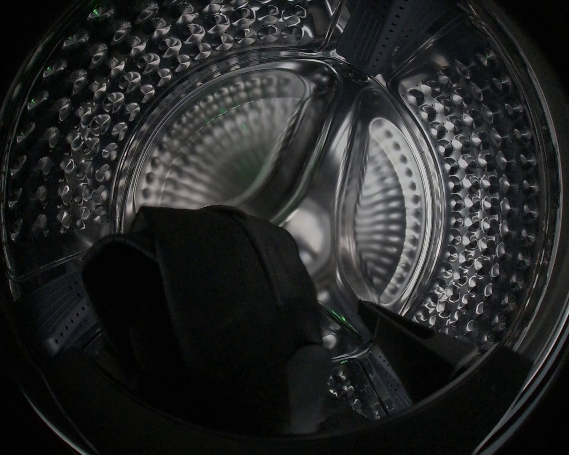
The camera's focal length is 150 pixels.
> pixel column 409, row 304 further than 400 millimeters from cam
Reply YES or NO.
NO
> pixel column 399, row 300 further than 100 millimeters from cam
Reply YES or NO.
YES
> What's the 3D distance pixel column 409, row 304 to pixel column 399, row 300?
approx. 3.1 centimeters
